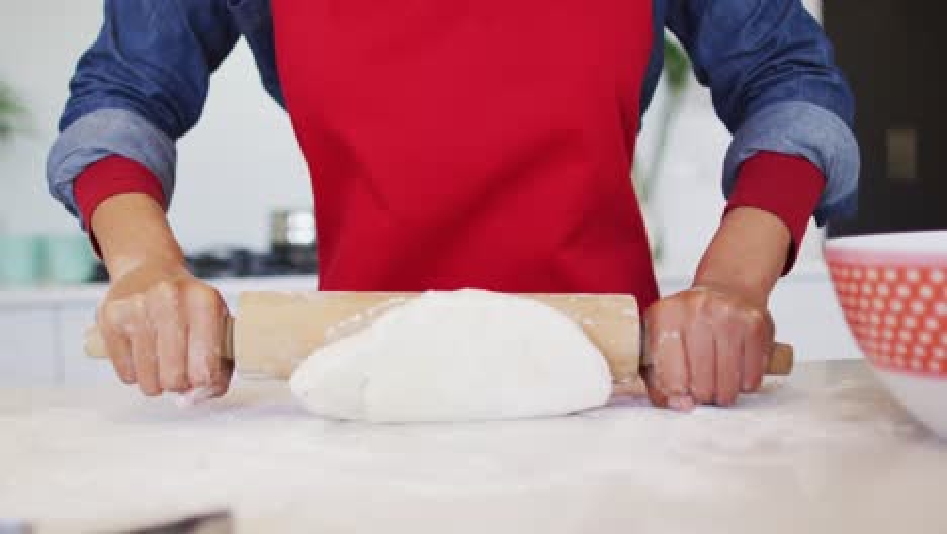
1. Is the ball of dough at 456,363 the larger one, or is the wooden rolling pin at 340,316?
For the ball of dough at 456,363 versus the wooden rolling pin at 340,316, the larger object is the wooden rolling pin.
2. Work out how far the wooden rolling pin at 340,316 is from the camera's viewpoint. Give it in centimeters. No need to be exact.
The distance between the camera and the wooden rolling pin at 340,316 comes out to 92 cm.
